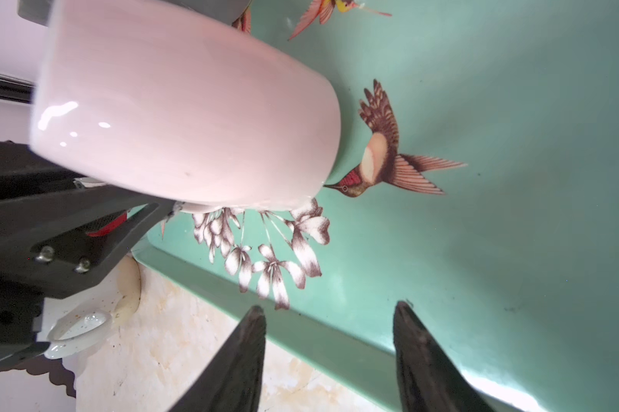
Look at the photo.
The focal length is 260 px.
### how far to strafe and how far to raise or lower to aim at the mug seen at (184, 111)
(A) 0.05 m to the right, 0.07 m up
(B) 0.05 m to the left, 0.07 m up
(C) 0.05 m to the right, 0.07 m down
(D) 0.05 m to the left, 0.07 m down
B

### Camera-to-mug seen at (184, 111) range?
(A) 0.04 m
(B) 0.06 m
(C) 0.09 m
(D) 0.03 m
C

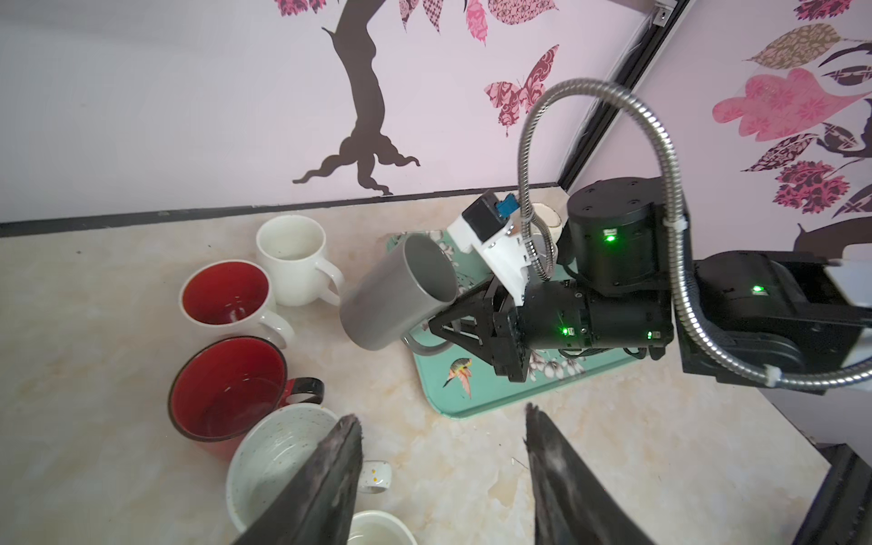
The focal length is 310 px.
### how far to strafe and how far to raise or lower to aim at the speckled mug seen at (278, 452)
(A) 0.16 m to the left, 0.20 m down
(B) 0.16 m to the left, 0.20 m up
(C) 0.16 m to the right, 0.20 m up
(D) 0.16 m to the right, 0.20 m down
A

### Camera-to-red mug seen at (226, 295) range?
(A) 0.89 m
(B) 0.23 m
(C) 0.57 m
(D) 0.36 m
D

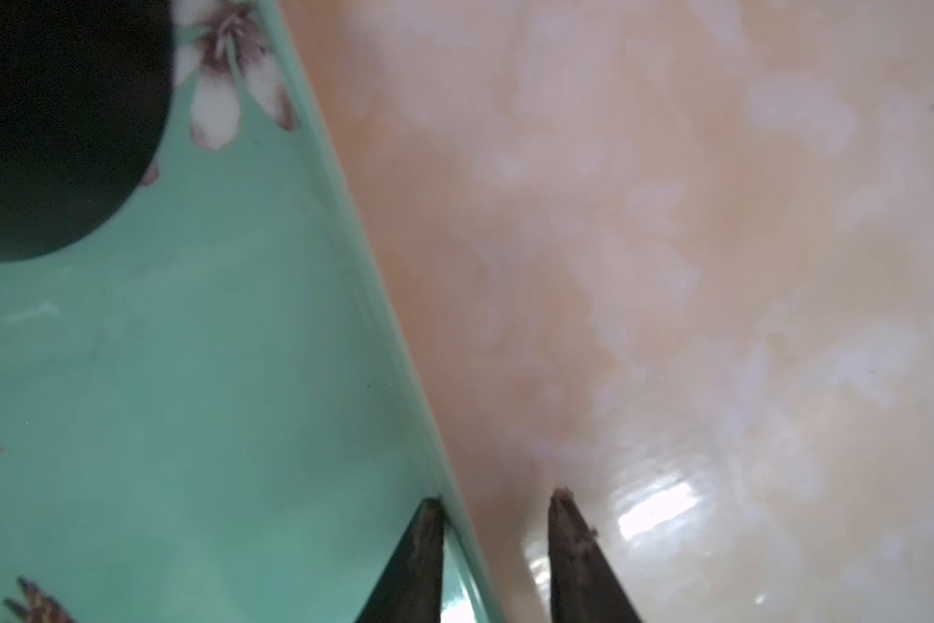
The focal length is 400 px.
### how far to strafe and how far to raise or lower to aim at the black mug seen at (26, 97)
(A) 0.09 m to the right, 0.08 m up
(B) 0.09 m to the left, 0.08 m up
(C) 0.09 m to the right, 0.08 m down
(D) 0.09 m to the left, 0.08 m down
B

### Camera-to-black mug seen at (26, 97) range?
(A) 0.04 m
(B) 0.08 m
B

